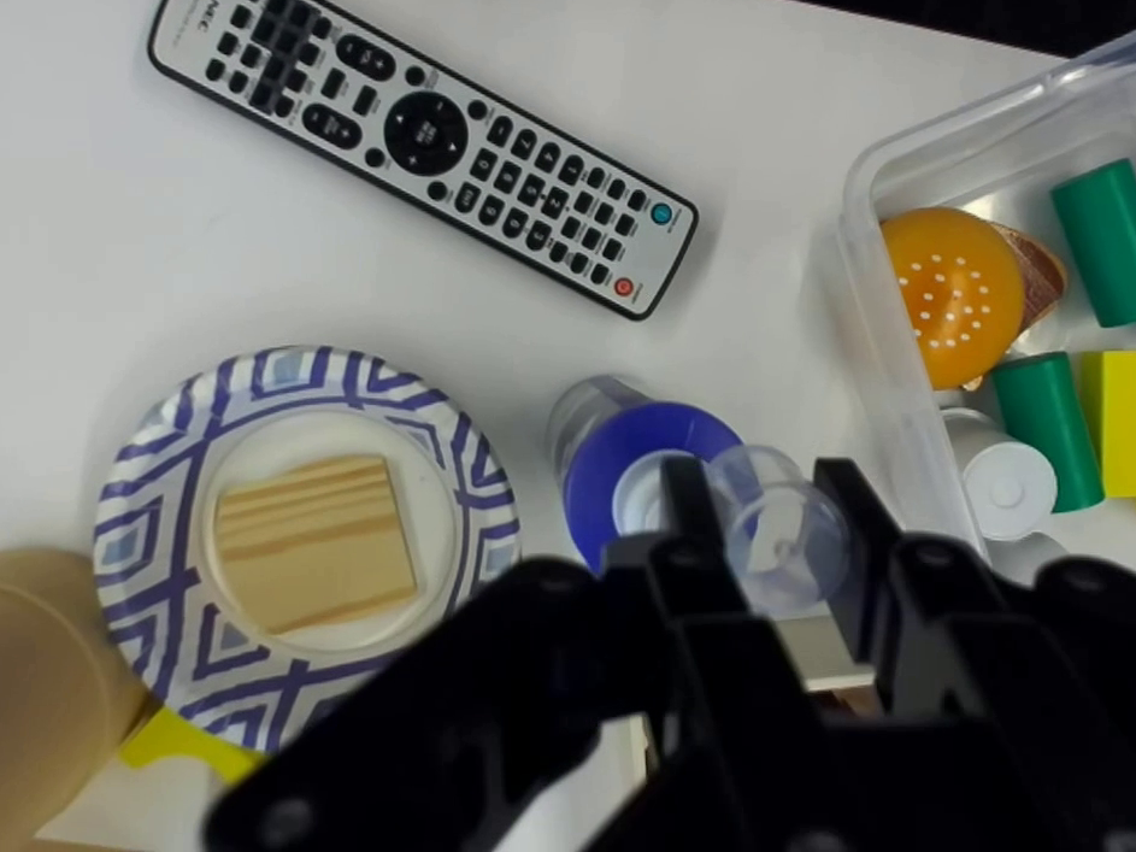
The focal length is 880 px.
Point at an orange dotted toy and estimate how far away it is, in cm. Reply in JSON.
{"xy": [949, 251], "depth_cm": 33.8}
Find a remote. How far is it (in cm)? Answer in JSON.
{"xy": [253, 42], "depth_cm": 32.0}
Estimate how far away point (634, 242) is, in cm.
34.1
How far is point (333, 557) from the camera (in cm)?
34.6
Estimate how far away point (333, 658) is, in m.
0.350
